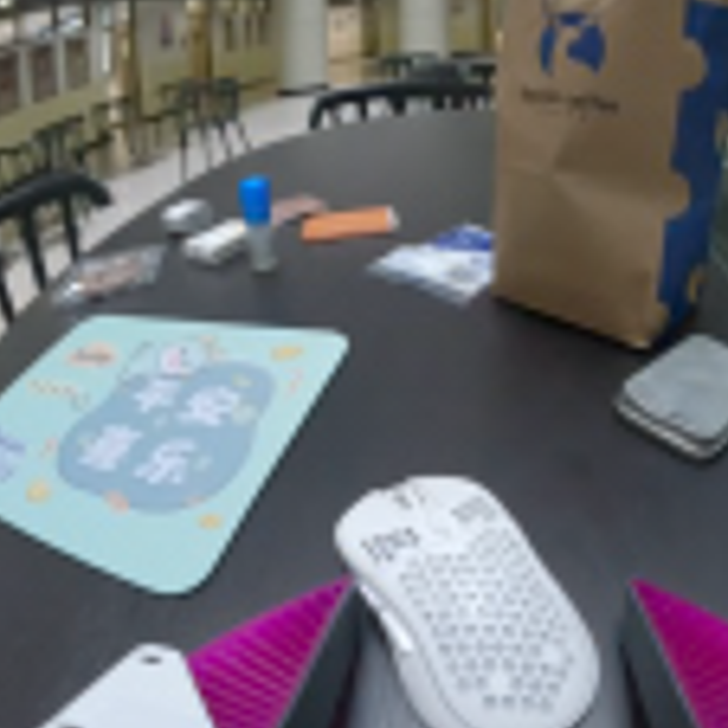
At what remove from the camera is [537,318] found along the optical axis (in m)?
0.377

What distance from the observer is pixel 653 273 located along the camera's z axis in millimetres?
302

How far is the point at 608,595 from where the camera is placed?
19.1 centimetres

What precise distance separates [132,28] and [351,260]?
7.239 meters

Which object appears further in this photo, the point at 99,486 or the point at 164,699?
the point at 99,486

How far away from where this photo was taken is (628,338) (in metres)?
0.331

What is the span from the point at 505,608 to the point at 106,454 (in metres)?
0.241

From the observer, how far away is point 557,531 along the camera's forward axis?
22.3cm

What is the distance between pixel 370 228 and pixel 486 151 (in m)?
0.414

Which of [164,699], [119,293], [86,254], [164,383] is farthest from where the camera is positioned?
[86,254]

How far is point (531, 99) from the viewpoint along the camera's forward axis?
0.303 m

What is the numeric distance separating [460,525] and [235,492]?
0.395 feet

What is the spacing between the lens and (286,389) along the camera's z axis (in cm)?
33.6

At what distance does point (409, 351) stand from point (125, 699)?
0.957ft

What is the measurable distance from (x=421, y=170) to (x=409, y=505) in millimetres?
644

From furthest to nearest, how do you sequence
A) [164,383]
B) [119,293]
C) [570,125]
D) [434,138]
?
[434,138] > [119,293] > [164,383] > [570,125]

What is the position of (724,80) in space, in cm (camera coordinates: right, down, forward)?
(19.0, -16.4, 23.8)

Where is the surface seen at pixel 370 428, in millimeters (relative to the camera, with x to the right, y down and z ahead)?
(3, 34, 298)

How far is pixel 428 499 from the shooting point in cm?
21.2

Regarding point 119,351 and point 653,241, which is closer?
point 653,241

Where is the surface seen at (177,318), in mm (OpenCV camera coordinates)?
(-153, -36, 438)

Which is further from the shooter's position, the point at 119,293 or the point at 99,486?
the point at 119,293

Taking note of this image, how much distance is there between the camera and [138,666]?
10.0 cm
